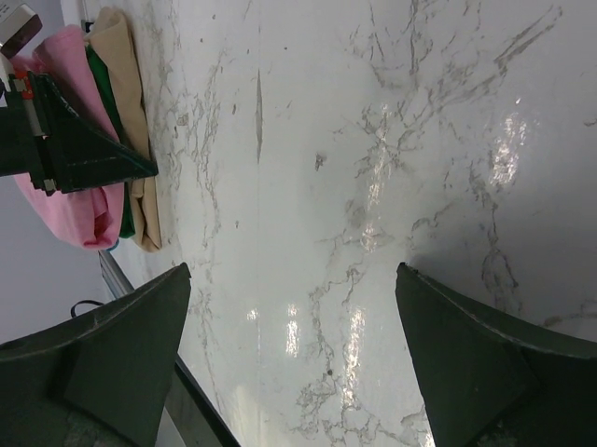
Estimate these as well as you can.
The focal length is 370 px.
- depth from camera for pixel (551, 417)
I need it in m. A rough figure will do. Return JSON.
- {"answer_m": 0.06}
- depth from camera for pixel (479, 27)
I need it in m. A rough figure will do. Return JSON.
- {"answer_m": 0.11}
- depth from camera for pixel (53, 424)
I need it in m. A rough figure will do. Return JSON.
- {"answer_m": 0.07}
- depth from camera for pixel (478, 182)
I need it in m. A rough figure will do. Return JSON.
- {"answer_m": 0.12}
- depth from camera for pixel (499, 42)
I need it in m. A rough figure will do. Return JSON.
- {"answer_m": 0.11}
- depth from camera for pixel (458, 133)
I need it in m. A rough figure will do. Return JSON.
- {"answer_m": 0.12}
